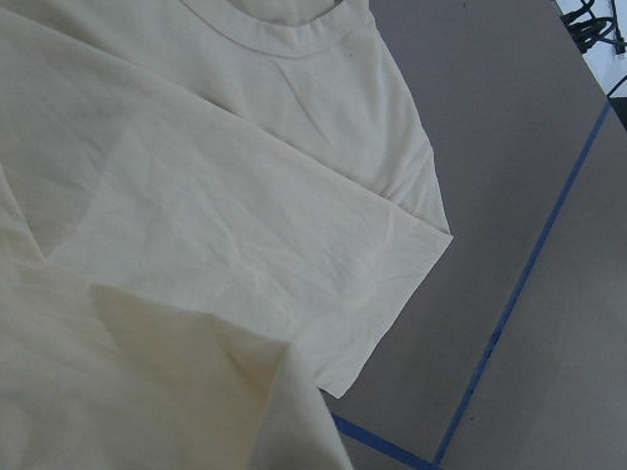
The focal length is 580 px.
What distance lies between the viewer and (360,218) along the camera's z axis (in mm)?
403

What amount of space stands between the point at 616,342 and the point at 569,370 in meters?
0.10

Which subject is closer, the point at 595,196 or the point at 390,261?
the point at 390,261

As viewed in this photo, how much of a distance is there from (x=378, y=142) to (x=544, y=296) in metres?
0.27

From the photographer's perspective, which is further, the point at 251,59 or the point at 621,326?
the point at 621,326

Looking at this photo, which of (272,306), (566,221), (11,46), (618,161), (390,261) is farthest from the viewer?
(618,161)

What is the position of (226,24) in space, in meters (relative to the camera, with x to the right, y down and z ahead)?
(-0.050, -0.120, 0.337)

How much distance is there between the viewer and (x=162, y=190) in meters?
0.32

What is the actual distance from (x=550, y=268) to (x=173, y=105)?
406 mm

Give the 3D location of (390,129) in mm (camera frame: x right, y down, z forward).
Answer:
(55, -75, 417)

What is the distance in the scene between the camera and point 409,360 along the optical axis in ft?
1.52

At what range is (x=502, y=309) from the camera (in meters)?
0.53

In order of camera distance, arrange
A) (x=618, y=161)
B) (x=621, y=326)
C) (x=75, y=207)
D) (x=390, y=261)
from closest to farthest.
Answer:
(x=75, y=207) → (x=390, y=261) → (x=618, y=161) → (x=621, y=326)

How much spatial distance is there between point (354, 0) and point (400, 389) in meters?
0.29

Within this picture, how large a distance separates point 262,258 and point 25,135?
0.488 ft

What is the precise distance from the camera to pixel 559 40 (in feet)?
1.72

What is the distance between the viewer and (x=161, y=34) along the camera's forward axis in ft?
1.04

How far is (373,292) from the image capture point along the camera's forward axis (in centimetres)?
41.8

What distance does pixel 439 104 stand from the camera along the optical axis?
17.59 inches

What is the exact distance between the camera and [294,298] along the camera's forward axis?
0.38m

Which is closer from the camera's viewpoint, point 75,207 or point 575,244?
point 75,207

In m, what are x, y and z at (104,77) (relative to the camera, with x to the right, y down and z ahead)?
(-0.106, -0.079, 0.298)

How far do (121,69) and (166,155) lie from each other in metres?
0.05
